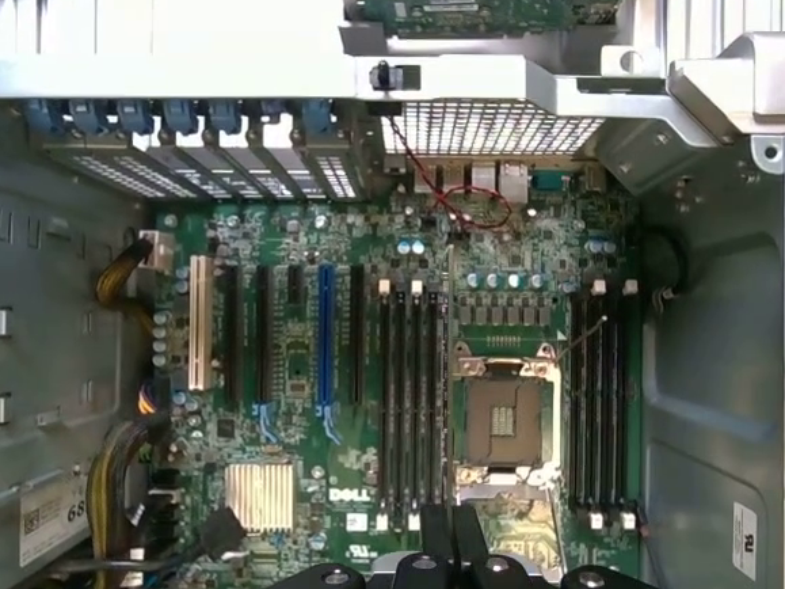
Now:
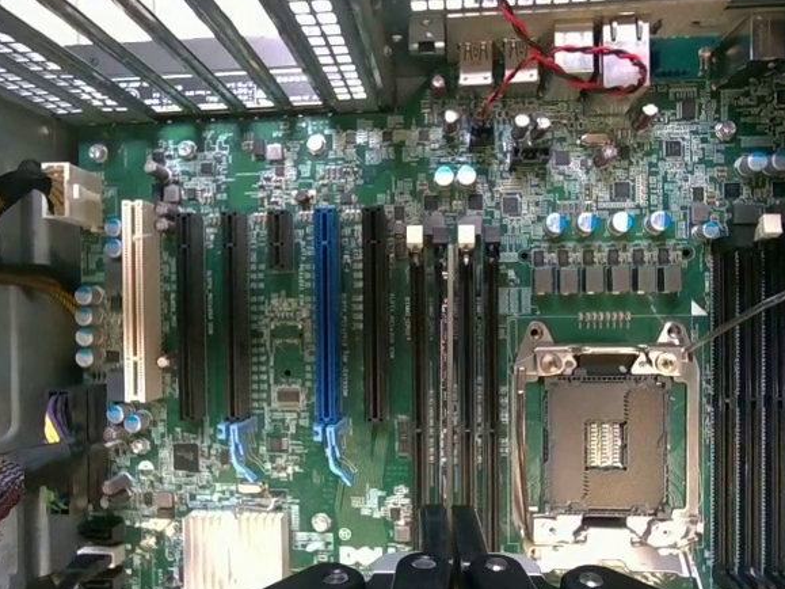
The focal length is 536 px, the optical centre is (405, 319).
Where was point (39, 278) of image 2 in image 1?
[133, 307]
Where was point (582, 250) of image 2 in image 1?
[490, 297]
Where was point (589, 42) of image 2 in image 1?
[492, 175]
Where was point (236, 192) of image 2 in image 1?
[265, 251]
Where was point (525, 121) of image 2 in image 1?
[455, 216]
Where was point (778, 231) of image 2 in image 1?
[604, 291]
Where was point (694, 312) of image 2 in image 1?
[559, 338]
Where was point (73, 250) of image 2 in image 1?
[150, 286]
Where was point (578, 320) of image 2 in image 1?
[487, 341]
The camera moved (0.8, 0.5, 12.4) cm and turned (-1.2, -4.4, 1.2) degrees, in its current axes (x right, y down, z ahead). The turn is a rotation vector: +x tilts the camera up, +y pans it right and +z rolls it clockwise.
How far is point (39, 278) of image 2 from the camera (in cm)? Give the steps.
Match in image 1: (133, 307)
Lens distortion: small
With the camera's turn undone = (133, 307) rotated by (1.2, 4.4, -1.2) degrees = (182, 301)
Disparity in x = 182 - 39 = 143 px
Pixels from centre = 182 - 405 = -223 px
Depth = (focal length * move right - pixels from centre * move ahead) / disparity = (536 * 0.8 - (-223) * 12.4) / 143 = (428.8 - (-2765.2)) / 143 = 3194 / 143 = 22.3 cm
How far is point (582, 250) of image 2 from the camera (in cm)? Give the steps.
Match in image 1: (490, 297)
Lens distortion: small
With the camera's turn undone = (490, 297) rotated by (1.2, 4.4, -1.2) degrees = (532, 283)
Disparity in x = 532 - 582 = -50 px
Pixels from centre = 532 - 405 = 127 px
Depth = (focal length * move right - pixels from centre * move ahead) / disparity = (536 * 0.8 - 127 * 12.4) / (-50) = (428.8 - 1574.8) / (-50) = -1146 / (-50) = 22.9 cm
